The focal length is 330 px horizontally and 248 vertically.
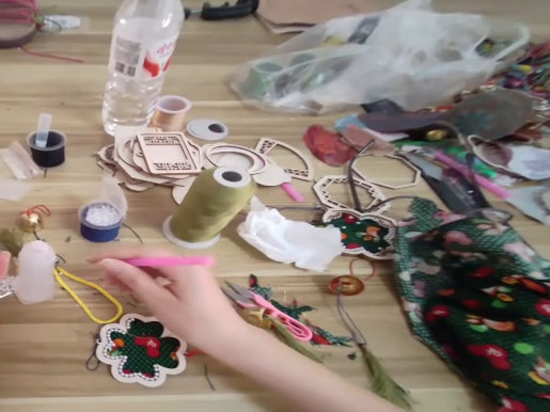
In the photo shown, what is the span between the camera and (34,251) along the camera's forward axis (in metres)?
0.178

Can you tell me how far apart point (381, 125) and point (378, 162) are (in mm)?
104

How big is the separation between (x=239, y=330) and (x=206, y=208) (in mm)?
142

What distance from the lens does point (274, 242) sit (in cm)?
40.4

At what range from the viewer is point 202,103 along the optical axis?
1.863 ft

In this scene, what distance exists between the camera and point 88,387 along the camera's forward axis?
22.5 centimetres

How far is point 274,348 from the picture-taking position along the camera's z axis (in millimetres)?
253

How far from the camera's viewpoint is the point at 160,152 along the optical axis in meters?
0.404

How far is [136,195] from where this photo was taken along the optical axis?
0.392 m

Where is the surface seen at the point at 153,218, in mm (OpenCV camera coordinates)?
(-120, 11, 382)

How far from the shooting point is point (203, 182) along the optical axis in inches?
12.20

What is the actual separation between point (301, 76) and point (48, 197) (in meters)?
0.416

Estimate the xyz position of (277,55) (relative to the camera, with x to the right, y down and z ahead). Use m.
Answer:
(-0.009, -0.289, 0.624)

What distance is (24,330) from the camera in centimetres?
22.7

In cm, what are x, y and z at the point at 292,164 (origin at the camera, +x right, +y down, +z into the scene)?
(1.8, -7.0, 53.3)
